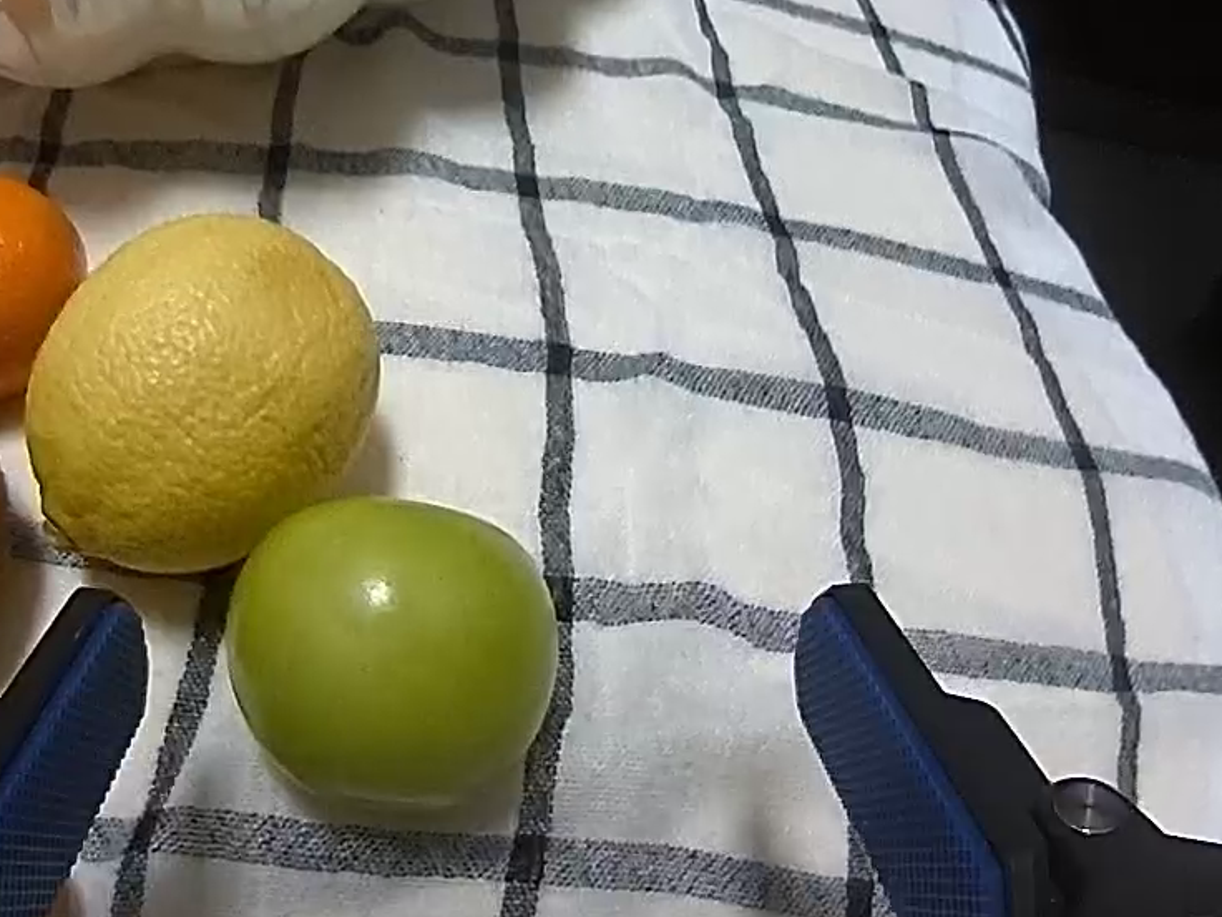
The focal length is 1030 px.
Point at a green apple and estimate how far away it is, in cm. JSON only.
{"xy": [394, 653], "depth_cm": 12.5}
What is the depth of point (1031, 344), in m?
0.221
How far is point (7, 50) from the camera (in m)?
0.205
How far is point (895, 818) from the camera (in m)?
0.074
